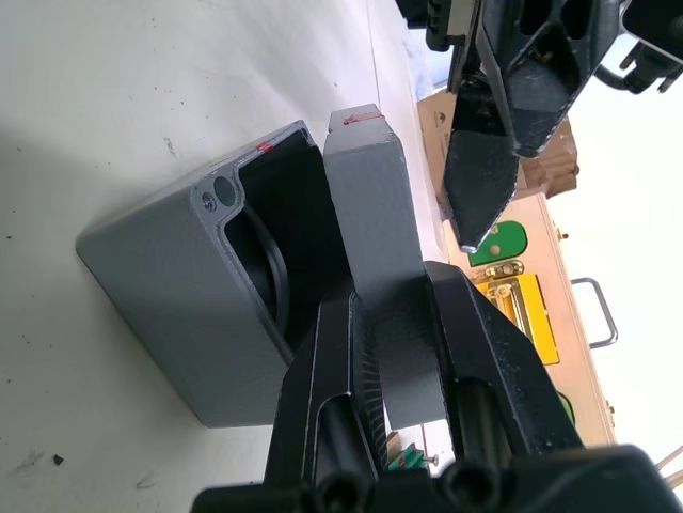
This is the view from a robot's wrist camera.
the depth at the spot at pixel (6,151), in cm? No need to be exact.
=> 10 cm
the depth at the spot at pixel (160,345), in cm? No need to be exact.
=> 11 cm
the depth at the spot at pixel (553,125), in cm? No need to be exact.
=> 10 cm
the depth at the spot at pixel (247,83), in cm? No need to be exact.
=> 20 cm
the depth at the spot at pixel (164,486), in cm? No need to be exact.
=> 11 cm
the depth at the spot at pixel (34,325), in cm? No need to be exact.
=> 9 cm
